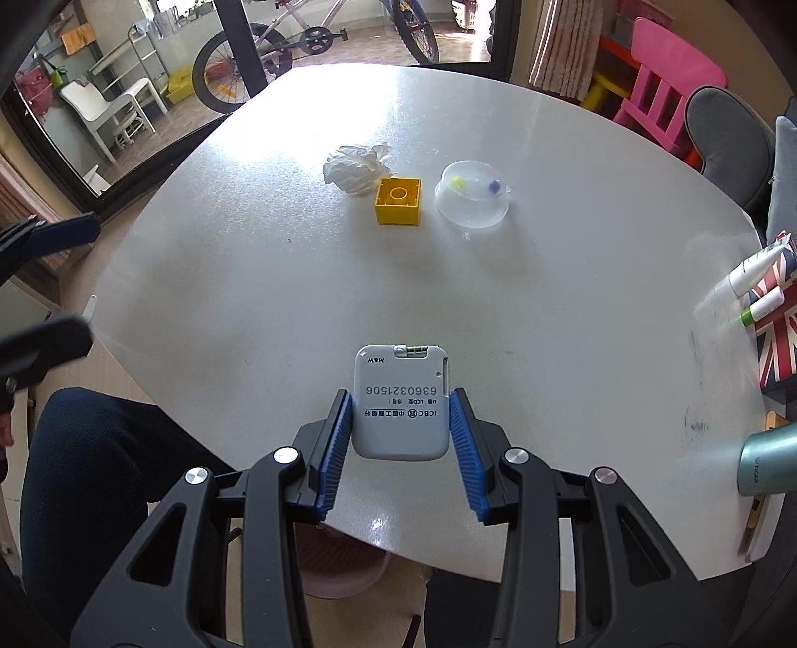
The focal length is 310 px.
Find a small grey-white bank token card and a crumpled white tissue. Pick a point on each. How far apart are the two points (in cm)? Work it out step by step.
Small grey-white bank token card: pixel (400, 399), depth ≈ 12.1 cm
Crumpled white tissue: pixel (354, 167), depth ≈ 21.3 cm
Difference across the image ≈ 15.4 cm
Depth difference = 21.3 - 12.1 = 9.2 cm
Straight-line distance = √(difference across the image² + depth difference²) = √(15.4² + 9.2²) = 17.9 cm
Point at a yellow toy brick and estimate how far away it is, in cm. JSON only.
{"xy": [398, 201], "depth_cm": 21.2}
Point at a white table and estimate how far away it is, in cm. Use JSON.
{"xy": [249, 299], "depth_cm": 21.3}
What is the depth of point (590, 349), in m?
0.180
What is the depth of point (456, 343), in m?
0.190
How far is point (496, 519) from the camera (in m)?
0.063
